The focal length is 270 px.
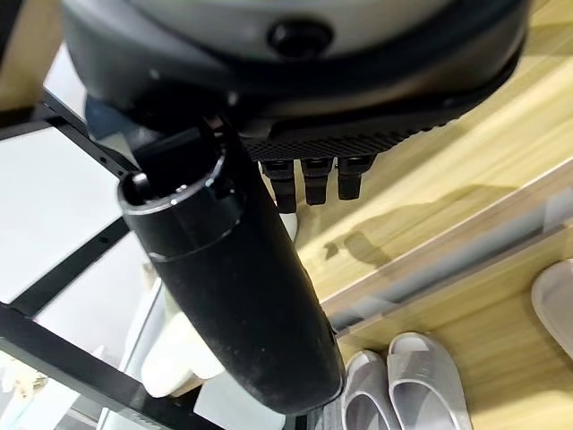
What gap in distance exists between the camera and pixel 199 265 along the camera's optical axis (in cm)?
5.6

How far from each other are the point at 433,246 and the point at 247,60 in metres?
0.161

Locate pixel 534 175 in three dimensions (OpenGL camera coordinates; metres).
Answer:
(0.144, 0.028, -0.155)

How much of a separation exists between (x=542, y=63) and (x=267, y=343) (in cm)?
24.3

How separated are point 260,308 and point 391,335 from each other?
0.515m

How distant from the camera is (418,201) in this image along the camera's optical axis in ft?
0.670

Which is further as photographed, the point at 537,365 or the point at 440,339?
the point at 440,339

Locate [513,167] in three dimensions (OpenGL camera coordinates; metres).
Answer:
(0.140, 0.034, -0.165)

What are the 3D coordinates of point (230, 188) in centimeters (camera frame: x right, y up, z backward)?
(-1.0, 0.7, -5.3)

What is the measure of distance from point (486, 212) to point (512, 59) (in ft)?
0.418

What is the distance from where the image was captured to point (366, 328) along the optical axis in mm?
510

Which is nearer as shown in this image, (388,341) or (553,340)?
(553,340)

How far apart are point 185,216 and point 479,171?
203mm

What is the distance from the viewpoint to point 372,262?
7.81 inches

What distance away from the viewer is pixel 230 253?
0.056 meters

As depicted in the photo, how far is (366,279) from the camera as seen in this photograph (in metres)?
0.190

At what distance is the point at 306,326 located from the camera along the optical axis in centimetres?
7.0

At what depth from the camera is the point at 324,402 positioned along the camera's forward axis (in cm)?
8.4

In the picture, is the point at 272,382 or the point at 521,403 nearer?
the point at 272,382

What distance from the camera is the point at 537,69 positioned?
17.4 centimetres

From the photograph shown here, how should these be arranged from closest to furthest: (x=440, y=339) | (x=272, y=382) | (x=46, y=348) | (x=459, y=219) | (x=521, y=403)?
(x=272, y=382), (x=459, y=219), (x=46, y=348), (x=521, y=403), (x=440, y=339)

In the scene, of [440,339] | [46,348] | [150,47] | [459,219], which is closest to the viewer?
[150,47]
